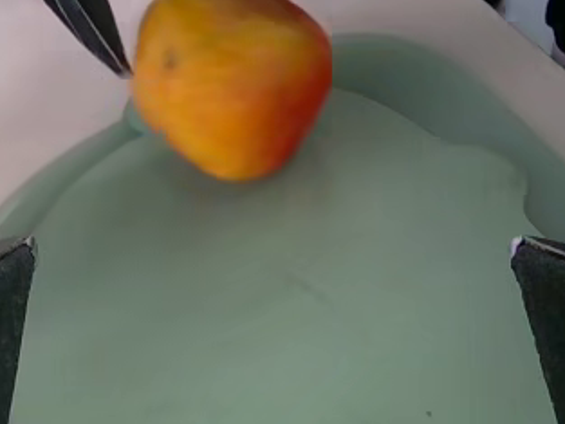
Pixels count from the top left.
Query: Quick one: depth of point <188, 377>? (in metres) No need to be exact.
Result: 0.22 m
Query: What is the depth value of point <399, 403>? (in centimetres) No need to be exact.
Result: 20 cm
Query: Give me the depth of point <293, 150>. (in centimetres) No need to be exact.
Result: 26 cm
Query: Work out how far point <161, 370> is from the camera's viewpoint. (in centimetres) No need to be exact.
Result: 22 cm
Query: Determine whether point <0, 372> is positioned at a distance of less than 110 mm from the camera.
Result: yes
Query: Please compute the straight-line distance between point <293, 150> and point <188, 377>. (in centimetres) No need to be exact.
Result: 9 cm
